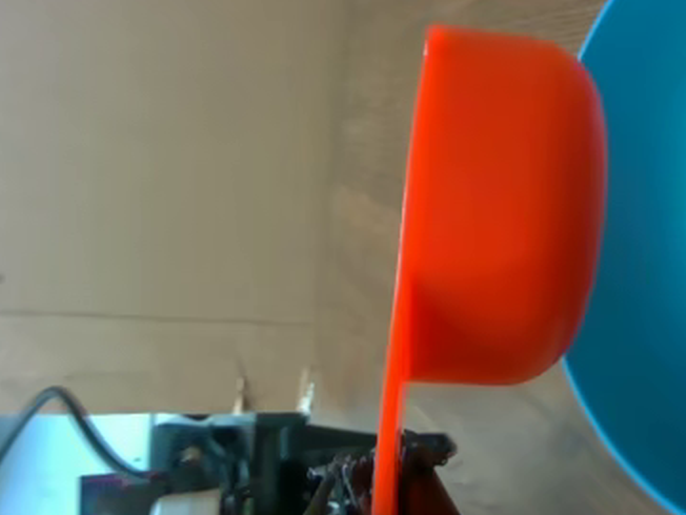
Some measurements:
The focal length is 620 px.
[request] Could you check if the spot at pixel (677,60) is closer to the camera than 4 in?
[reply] no
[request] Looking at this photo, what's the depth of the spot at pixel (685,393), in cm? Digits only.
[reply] 20
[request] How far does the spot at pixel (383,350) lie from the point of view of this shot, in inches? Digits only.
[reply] 25
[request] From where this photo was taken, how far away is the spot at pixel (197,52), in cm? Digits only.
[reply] 80
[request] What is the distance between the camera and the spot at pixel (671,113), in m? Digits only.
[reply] 0.21
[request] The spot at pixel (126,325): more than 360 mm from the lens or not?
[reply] yes
